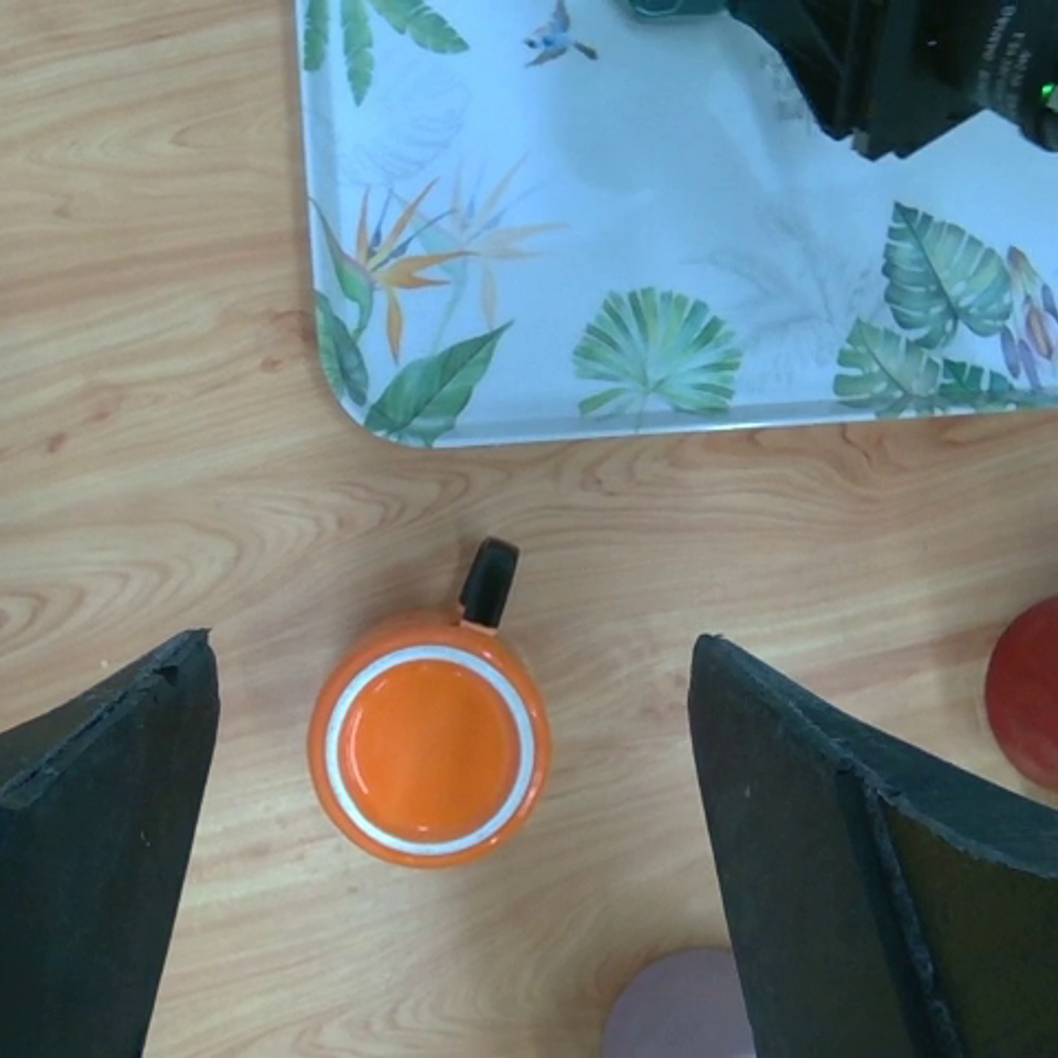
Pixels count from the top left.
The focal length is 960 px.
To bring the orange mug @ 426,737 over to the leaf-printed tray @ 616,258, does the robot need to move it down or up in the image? Up
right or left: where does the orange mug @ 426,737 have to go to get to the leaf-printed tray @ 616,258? Right
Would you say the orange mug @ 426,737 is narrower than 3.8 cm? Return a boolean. False
